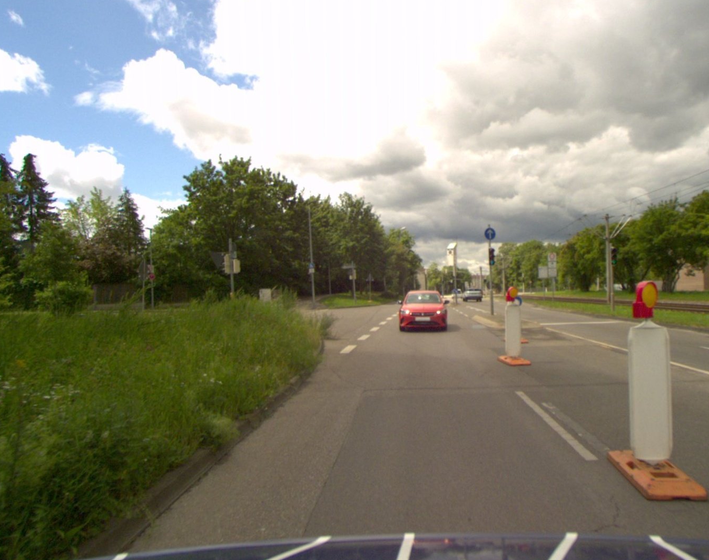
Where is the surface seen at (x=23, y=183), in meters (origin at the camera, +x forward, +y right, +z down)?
(42.08, -25.87, -7.64)

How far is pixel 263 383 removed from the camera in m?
6.93

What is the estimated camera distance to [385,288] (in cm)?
6907

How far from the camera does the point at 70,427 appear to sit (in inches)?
129

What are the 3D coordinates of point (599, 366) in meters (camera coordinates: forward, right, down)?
(8.69, 4.77, 1.67)

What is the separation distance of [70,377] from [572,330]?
15.2 m

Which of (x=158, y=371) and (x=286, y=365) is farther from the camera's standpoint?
(x=286, y=365)

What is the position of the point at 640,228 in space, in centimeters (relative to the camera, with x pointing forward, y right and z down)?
(3878, 2491, -448)

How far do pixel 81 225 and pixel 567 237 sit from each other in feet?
183

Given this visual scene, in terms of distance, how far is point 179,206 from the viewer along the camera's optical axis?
139 ft

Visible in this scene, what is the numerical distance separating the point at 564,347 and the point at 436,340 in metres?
3.75

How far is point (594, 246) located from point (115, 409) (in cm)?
6239

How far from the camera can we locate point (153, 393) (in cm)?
444

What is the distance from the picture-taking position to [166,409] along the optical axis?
4714 mm

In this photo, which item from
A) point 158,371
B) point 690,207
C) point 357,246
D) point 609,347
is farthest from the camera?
point 357,246

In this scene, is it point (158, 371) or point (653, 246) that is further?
point (653, 246)

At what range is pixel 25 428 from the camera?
3.67 metres

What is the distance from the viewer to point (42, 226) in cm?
2267

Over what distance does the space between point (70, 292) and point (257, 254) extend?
55.8ft

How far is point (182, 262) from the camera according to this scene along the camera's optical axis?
126ft

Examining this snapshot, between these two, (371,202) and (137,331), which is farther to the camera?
(371,202)

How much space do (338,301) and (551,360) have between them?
116 feet

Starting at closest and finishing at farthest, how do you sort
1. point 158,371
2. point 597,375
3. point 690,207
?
point 158,371
point 597,375
point 690,207
